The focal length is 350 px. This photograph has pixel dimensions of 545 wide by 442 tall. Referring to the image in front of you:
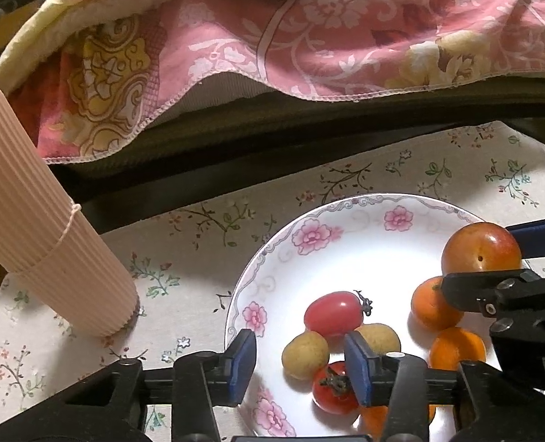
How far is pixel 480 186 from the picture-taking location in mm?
250

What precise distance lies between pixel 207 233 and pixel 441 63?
0.207 meters

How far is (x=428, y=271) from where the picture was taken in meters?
0.206

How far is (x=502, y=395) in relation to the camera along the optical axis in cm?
6.7

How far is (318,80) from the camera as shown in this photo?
19.9 centimetres

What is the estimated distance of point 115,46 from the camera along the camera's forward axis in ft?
0.661

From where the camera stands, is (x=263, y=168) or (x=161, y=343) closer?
(x=161, y=343)

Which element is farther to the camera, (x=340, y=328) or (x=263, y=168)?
(x=263, y=168)

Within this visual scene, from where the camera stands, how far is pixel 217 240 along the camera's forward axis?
0.267m

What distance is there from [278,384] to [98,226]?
189mm

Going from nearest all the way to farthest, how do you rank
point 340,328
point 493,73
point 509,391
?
point 509,391 → point 340,328 → point 493,73

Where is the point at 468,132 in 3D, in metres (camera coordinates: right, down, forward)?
(0.147, -0.071, 0.234)

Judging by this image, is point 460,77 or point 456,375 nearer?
point 456,375

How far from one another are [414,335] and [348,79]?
15.6cm

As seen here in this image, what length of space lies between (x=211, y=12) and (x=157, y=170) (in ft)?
0.394

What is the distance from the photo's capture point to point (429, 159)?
252 millimetres

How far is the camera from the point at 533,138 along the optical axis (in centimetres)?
24.2

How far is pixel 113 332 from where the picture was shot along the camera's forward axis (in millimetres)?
223

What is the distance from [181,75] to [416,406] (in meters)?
0.183

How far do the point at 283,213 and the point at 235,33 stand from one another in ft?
0.445

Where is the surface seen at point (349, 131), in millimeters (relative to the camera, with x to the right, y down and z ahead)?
(54, -64, 240)

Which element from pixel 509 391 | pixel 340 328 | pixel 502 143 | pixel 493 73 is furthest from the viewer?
pixel 502 143

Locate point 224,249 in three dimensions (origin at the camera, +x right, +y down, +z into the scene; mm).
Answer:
(-36, 21, 263)
